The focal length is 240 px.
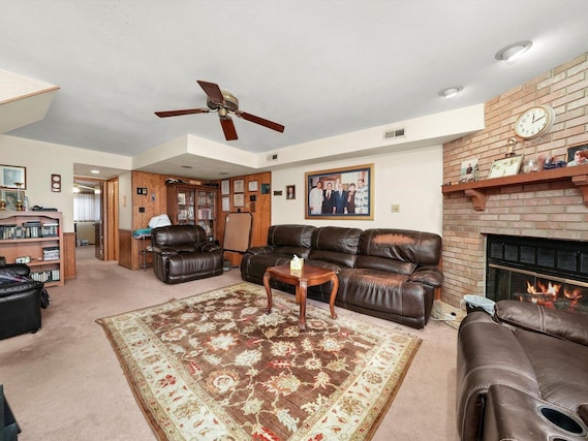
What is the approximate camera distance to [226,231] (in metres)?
5.78

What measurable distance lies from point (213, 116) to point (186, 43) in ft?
4.11

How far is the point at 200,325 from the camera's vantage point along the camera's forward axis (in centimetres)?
241

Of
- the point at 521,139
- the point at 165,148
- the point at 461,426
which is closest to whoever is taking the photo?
the point at 461,426

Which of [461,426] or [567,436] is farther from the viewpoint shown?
[461,426]

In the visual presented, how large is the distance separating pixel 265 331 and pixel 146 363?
1.01 m

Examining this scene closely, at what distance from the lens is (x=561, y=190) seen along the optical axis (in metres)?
2.15

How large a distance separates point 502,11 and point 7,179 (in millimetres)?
5895

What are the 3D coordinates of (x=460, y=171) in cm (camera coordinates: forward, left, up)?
(301, -201, 59)

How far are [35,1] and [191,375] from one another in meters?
2.49

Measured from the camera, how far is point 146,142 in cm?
386

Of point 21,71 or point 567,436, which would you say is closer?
point 567,436

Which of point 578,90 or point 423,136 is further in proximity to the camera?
point 423,136

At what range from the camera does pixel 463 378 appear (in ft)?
3.76

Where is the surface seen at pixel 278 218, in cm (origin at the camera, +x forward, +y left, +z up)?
(506, 34, 4)

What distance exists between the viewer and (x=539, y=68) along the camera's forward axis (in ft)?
6.98

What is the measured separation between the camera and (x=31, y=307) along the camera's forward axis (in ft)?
7.16

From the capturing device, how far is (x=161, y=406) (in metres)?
1.41

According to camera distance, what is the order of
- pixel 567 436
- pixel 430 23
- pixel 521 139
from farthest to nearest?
1. pixel 521 139
2. pixel 430 23
3. pixel 567 436

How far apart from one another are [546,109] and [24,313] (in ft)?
16.6

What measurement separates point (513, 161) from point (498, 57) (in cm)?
103

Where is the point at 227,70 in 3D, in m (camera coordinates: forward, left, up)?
(1.98, 0.56, 1.25)

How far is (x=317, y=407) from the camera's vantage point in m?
1.45
